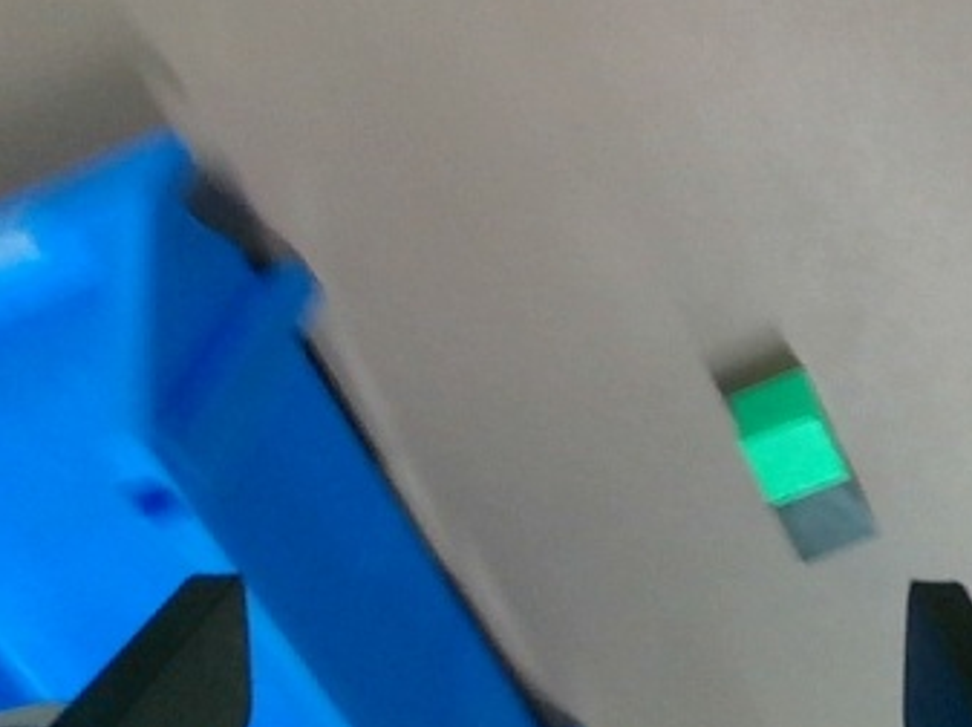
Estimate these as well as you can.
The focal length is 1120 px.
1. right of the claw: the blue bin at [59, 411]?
nope
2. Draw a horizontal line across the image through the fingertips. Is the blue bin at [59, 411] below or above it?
above
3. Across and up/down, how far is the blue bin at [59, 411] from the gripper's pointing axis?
23.7 centimetres to the left, 4.1 centimetres down
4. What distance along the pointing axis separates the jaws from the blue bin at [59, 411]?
around 29.8 centimetres
